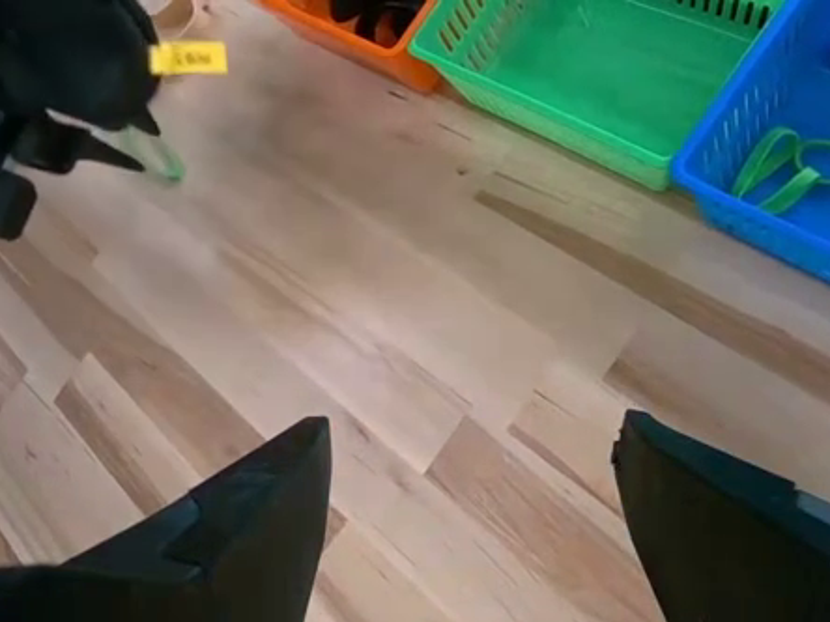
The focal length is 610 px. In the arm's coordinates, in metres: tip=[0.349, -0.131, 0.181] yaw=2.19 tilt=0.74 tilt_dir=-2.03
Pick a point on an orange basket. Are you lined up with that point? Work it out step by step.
Orange basket: pixel (322, 27)
Spot straight below the gripper: (611, 486)
Offset right in the image ≈ -0.124 m
Offset up in the image ≈ 0.241 m
Image right, in the arm's axes = (cos(yaw), sin(yaw)) = (cos(2.19), sin(2.19)) = (-0.580, 0.814)
Image up, in the arm's axes = (-sin(yaw), cos(yaw)) = (-0.814, -0.580)
Move = offset right × image right + offset up × image up = -0.124 × (-0.580, 0.814) + 0.241 × (-0.814, -0.580) = (-0.124, -0.241) m
Goal = tip + move = (0.349, -0.131) + (-0.124, -0.241) = (0.225, -0.372) m
Distance to move = √((-0.124)² + (-0.241)²) = 0.271 m
Lined up (within 0.02 m)? 0.271 ≥ 0.02, so no
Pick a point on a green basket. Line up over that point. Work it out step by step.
Green basket: pixel (601, 71)
Spot straight below the gripper: (611, 486)
Offset right in the image ≈ 0.012 m
Offset up in the image ≈ 0.214 m
Image right, in the arm's axes = (cos(yaw), sin(yaw)) = (cos(2.19), sin(2.19)) = (-0.580, 0.814)
Image up, in the arm's axes = (-sin(yaw), cos(yaw)) = (-0.814, -0.580)
Move = offset right × image right + offset up × image up = 0.012 × (-0.580, 0.814) + 0.214 × (-0.814, -0.580) = (-0.181, -0.114) m
Goal = tip + move = (0.349, -0.131) + (-0.181, -0.114) = (0.168, -0.245) m
Distance to move = √((-0.181)² + (-0.114)²) = 0.214 m
Lined up before moving (within 0.02 m)? 0.214 ≥ 0.02, so no
